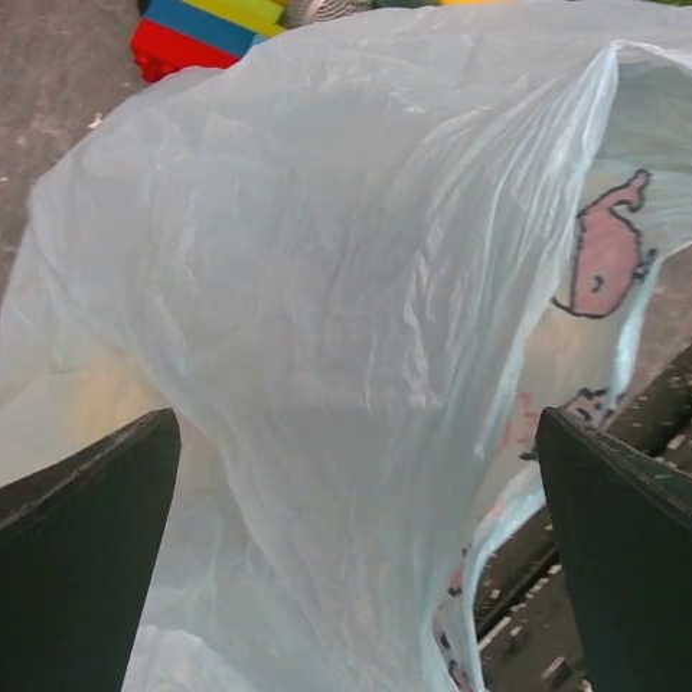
Is the gripper pointing at the plastic bag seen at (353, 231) tightly enough, meaning within 1 cm? (Y/N) Answer: N
Give the along-axis distance from the fingertip plane to the plastic bag. Answer: Roughly 3.7 cm.
